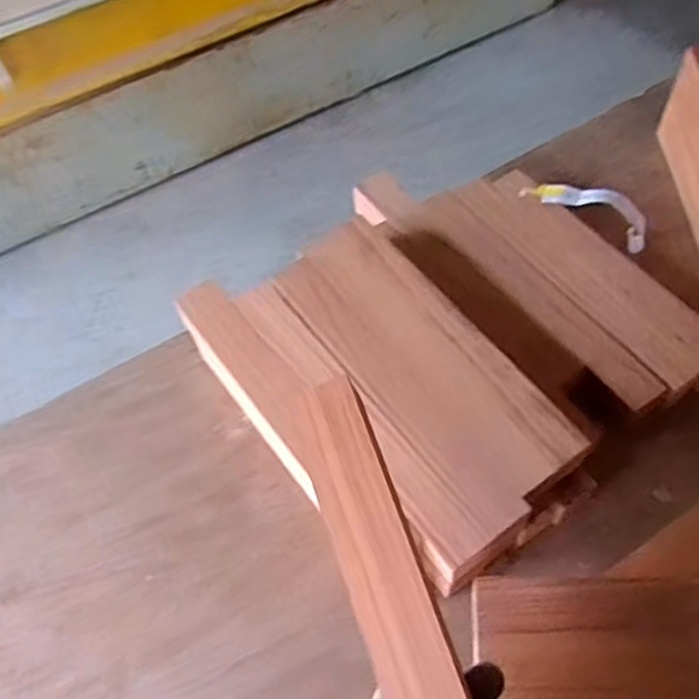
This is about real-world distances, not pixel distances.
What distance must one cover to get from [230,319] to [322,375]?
0.121 meters

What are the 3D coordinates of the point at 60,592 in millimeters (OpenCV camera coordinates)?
(-281, 240, 706)

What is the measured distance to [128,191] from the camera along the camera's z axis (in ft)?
6.638

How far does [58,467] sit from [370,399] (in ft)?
1.129

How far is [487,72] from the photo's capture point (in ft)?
6.751

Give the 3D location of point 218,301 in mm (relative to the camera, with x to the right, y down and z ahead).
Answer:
(-137, -48, 787)

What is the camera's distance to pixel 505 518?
636mm

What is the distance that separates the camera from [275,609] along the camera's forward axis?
0.682m

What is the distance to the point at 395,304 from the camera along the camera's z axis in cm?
77.3

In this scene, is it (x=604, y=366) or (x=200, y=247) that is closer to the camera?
(x=604, y=366)

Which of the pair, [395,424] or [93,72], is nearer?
[395,424]

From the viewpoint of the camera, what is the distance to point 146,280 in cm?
189.9

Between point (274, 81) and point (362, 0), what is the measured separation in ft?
1.010

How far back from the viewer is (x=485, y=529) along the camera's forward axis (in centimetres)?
63.1

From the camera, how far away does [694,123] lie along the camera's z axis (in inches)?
35.39

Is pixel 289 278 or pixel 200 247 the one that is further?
pixel 200 247

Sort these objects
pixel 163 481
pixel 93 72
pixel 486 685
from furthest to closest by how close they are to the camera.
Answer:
pixel 93 72 → pixel 163 481 → pixel 486 685

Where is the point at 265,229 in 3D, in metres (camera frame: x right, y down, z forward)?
(-0.215, -0.307, 1.951)

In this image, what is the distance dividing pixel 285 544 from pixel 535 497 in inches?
10.05

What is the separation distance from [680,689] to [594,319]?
43.2cm

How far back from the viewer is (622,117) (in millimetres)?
1006

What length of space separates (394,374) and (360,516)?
0.917ft

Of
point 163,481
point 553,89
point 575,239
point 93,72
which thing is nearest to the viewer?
point 163,481
